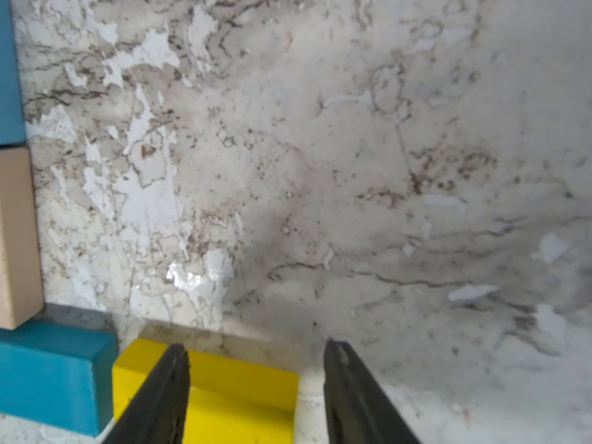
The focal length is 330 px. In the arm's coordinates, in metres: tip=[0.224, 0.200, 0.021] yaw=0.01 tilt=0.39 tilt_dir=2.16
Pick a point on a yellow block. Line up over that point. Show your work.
Yellow block: pixel (235, 416)
Where the gripper would land: (262, 331)
Gap right in the picture ~ -0.005 m
Gap up in the picture ~ -0.017 m
Picture right, in the arm's axes = (cos(yaw), sin(yaw)) = (cos(0.01), sin(0.01)) = (1.000, 0.010)
Picture up, in the arm's axes = (-sin(yaw), cos(yaw)) = (-0.010, 1.000)
Move = gap right * picture right + gap up * picture up = -0.005 * (1.000, 0.010) + (-0.017) * (-0.010, 1.000) = (-0.005, -0.017) m
Target = tip + move = (0.224, 0.200) + (-0.005, -0.017) = (0.219, 0.183) m
Distance to move = sqrt((-0.005)**2 + (-0.017)**2) = 0.018 m
Already lined up (within 0.02 m)? 0.018 < 0.02, so yes
